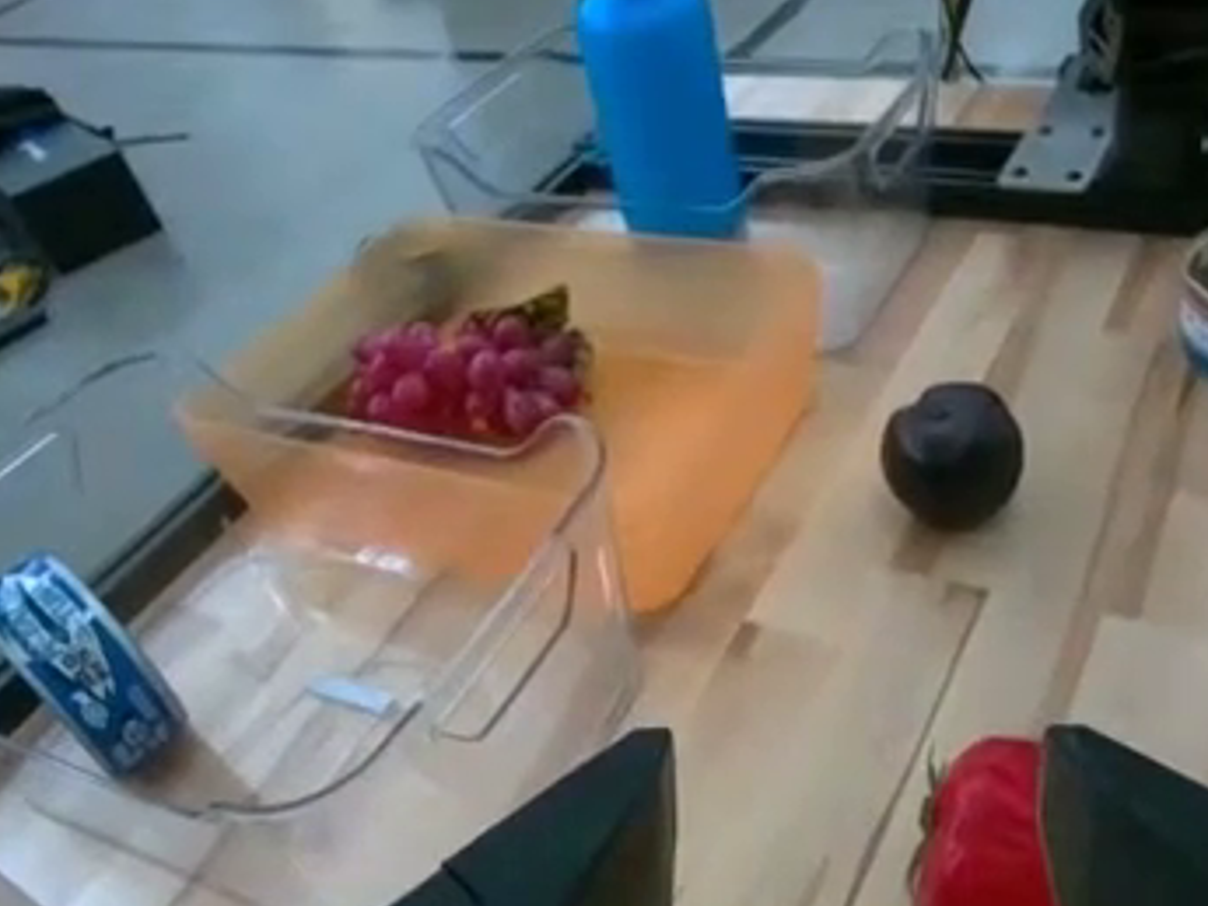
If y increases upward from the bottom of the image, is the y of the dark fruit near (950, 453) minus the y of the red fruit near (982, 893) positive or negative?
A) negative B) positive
B)
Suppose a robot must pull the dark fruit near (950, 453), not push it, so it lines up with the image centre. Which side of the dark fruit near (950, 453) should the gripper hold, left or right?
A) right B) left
B)
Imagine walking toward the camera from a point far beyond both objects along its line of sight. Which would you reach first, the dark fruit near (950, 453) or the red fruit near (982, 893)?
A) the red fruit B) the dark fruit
B)
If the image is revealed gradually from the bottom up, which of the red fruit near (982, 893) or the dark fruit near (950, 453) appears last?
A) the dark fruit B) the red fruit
A)
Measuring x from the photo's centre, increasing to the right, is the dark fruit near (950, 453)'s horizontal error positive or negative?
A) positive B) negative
A)
